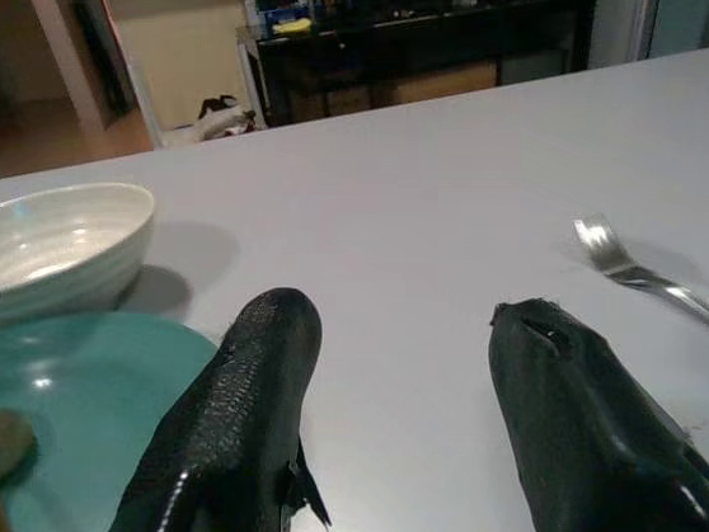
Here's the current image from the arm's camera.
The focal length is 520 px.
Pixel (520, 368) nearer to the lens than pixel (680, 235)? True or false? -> True
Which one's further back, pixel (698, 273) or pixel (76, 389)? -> Pixel (698, 273)
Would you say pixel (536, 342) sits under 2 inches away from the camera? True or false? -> False
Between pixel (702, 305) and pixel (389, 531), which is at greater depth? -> Pixel (702, 305)
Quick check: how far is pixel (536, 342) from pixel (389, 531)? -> 5.8 inches
